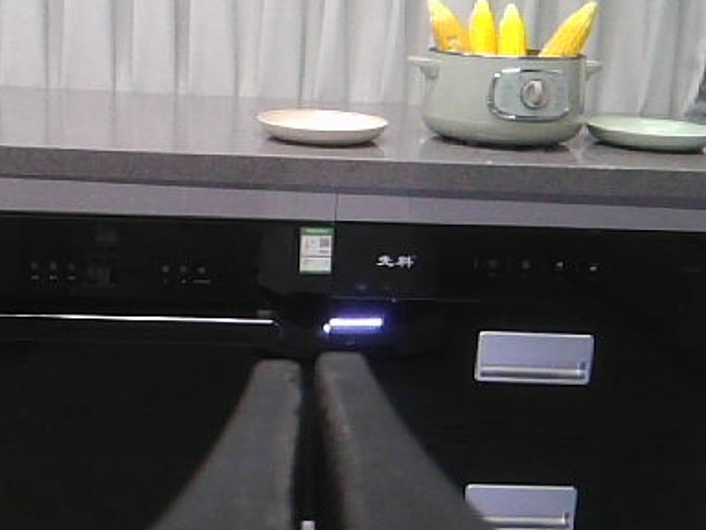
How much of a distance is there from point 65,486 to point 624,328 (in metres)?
0.81

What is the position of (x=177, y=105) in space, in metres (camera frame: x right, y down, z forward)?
(-0.314, -0.285, 1.605)

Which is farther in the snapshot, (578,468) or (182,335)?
(578,468)

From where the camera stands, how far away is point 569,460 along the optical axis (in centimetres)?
136.3

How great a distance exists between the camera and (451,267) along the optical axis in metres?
1.26

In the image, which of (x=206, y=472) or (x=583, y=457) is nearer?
(x=206, y=472)

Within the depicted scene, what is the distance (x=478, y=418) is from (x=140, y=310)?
1.637 feet

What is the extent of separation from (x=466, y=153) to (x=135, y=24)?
0.79 m

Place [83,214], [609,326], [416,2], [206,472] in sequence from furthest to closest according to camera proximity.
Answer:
1. [416,2]
2. [609,326]
3. [83,214]
4. [206,472]

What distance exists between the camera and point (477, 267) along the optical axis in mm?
1261

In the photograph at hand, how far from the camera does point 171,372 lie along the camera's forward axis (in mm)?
1253

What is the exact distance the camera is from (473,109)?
1.29m

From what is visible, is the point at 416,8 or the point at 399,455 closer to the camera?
the point at 399,455

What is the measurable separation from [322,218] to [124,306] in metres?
0.29

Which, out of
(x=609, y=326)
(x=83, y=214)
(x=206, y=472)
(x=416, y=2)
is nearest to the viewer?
(x=206, y=472)

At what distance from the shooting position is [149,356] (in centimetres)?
124.3

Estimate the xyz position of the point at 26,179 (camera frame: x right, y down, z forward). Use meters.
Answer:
(-0.424, -0.111, 1.165)

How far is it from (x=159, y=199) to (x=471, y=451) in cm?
57.1

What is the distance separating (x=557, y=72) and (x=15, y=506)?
969 millimetres

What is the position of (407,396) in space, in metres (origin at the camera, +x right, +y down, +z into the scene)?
(0.075, 0.183, 1.308)

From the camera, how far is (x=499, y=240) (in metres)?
1.25

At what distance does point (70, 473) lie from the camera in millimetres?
1282

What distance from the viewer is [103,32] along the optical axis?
1.72 m
